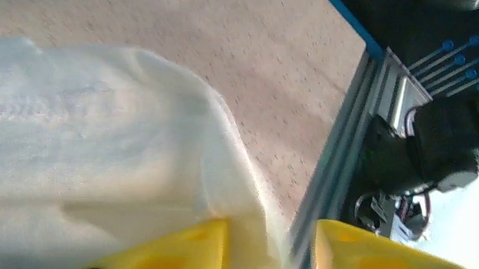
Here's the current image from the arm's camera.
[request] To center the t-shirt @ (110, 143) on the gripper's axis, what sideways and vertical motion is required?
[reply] Left: 0.110 m / down: 0.042 m
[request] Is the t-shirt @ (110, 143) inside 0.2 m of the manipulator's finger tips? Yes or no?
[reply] Yes
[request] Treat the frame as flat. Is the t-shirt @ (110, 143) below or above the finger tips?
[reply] Above
